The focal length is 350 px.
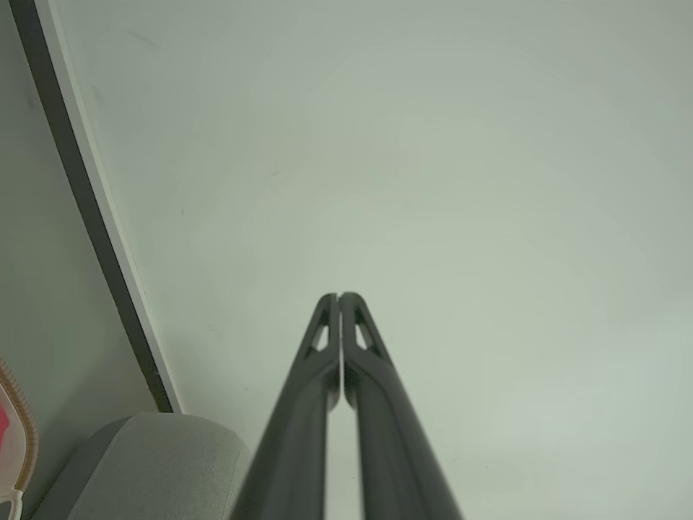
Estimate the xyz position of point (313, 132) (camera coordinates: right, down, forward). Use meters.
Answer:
(-0.055, -0.213, 0.597)

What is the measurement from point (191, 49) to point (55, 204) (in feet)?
1.188

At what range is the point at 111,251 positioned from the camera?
692 mm

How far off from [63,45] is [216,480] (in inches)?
29.13

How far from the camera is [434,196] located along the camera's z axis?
2.151 feet

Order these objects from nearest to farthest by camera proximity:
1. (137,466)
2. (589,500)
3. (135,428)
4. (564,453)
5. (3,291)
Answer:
(3,291)
(137,466)
(135,428)
(564,453)
(589,500)

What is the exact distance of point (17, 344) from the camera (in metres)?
0.513

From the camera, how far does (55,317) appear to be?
59.1 centimetres

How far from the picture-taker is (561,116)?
1.946 ft

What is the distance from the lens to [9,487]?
0.356m

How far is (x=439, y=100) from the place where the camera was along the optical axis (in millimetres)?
580

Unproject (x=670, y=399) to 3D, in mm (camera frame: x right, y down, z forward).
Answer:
(852, 367, 905)

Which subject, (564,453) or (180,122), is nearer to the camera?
(180,122)

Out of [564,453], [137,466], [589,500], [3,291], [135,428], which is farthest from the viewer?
[589,500]

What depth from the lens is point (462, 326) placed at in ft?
2.606

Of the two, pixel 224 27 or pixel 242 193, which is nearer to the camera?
pixel 224 27

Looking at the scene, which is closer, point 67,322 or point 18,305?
point 18,305

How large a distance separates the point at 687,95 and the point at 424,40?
44.7cm

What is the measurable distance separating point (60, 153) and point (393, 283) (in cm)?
67.0

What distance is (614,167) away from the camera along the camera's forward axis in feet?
2.078

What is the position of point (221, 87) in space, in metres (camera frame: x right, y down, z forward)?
(-0.199, -0.275, 0.561)

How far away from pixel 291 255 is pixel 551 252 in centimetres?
51.8

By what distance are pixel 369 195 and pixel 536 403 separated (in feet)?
2.358
